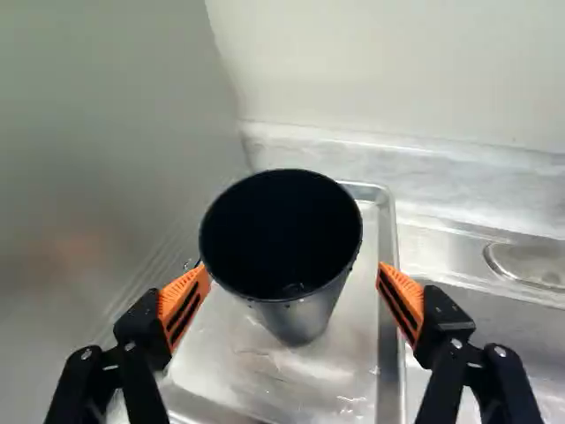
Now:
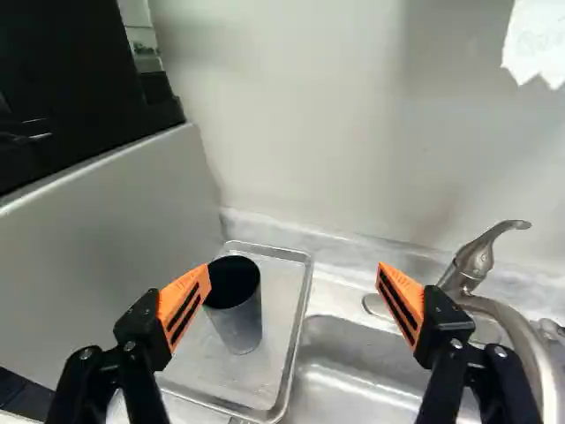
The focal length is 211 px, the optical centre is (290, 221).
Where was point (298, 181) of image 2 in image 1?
[382, 40]
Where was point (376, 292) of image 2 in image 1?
[504, 242]
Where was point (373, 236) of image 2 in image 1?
[509, 146]
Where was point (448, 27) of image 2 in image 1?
out of view
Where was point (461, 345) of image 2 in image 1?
on the gripper
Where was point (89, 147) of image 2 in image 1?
out of view
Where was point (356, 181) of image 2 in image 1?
[511, 21]
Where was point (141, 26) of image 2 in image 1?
out of view
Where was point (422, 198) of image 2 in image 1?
out of view
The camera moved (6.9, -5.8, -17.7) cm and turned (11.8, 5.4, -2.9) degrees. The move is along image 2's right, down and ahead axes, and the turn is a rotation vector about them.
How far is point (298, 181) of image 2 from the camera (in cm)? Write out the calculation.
In image 1: (382, 40)
Lens distortion: small
With the camera's turn undone = (382, 40) rotated by (-11.8, -5.4, 2.9) degrees = (356, 113)
Shift in y = 113 − 181 = -68 px
Pixels from centre = 113 − 221 = -108 px
Depth = (focal length × move down − pixels from centre × move ahead) ÷ shift = (211 × (-5.8) − (-108) × (-17.7)) ÷ (-68) = (-1223.8 − 1911.6) ÷ (-68) = -3135.4 ÷ (-68) = 46.1 cm
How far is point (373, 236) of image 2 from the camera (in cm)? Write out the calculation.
In image 1: (509, 146)
Lens distortion: too large to triangulate
Estimated depth ≈ 47.9 cm
